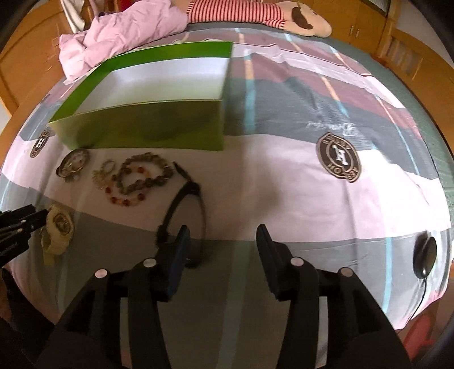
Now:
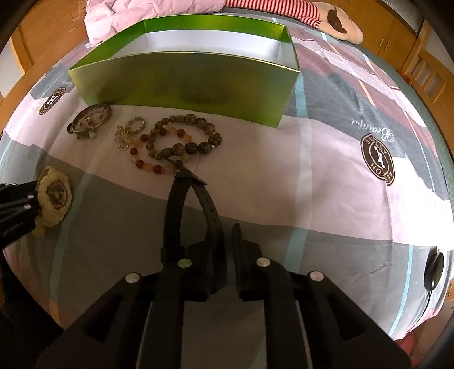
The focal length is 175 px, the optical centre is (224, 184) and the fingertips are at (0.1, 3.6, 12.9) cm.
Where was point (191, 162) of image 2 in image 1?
[151, 193]
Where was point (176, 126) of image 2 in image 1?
[137, 164]
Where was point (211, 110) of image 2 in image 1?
[165, 145]
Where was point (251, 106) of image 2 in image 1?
[195, 136]
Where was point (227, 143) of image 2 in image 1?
[178, 173]
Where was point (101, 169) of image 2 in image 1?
[86, 206]
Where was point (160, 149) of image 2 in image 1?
[126, 186]
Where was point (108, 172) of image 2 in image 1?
[91, 208]
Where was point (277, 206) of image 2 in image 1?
[221, 224]
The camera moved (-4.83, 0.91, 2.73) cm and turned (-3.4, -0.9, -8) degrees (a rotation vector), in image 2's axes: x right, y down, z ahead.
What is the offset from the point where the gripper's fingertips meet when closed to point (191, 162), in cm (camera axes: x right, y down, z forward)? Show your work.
In image 1: (151, 193)
Lens distortion: too large to triangulate
Depth ≈ 15.1 cm
Right of the camera = (x - centre x) * depth / focal length = (191 - 224) * 15.1 / 175 = -2.8 cm
Down from the camera = (y - centre y) * depth / focal length = (162 - 184) * 15.1 / 175 = -1.9 cm
From the fingertips = (right, down, depth) - fingertips = (-2.8, -1.9, 15.1) - (0.1, 3.6, 12.9) = (-2.9, -5.5, 2.2) cm
Between the fingers? no
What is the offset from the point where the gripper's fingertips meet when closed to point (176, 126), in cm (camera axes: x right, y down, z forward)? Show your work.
In image 1: (137, 164)
Lens distortion: too large to triangulate
Depth ≈ 16.7 cm
Right of the camera ≈ -4.8 cm
Down from the camera ≈ -6.0 cm
From the fingertips = (right, down, depth) - fingertips = (-4.8, -6.0, 16.7) - (0.1, 3.6, 12.9) = (-4.9, -9.6, 3.8) cm
Between the fingers? no
